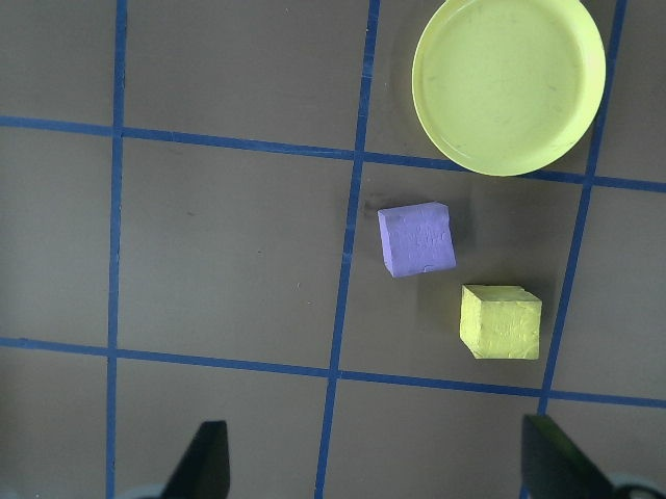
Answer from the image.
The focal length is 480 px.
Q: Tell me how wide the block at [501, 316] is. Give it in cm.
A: 7.7 centimetres
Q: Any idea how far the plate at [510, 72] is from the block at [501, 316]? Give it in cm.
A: 24.0 centimetres
